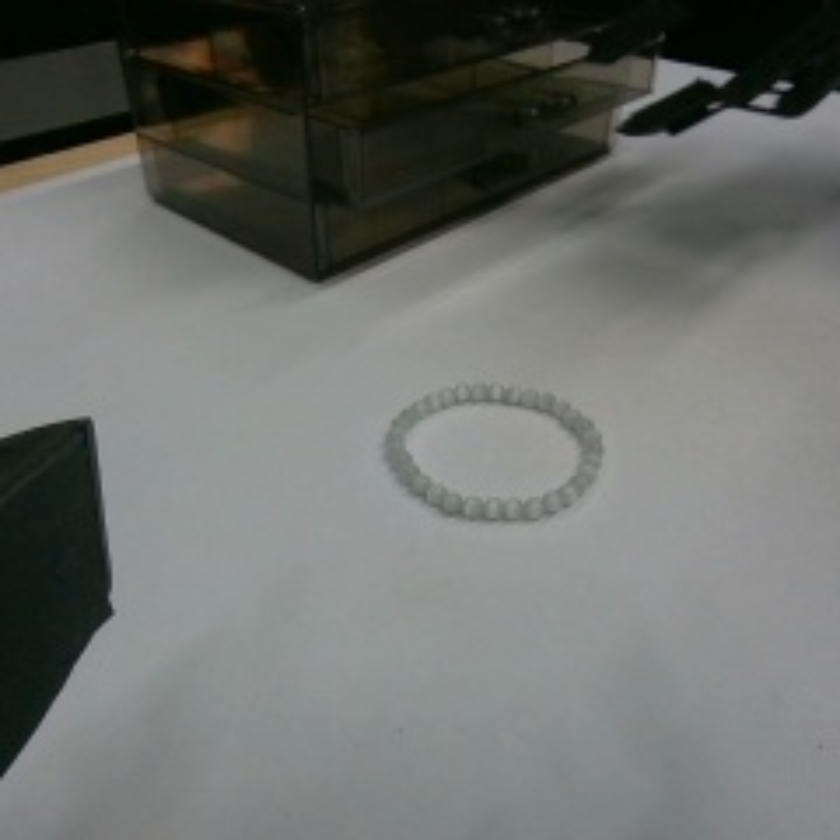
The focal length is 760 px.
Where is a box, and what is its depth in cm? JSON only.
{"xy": [365, 106], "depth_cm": 30.1}
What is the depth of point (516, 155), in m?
0.385
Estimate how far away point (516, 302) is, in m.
0.312
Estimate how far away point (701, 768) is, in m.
0.158
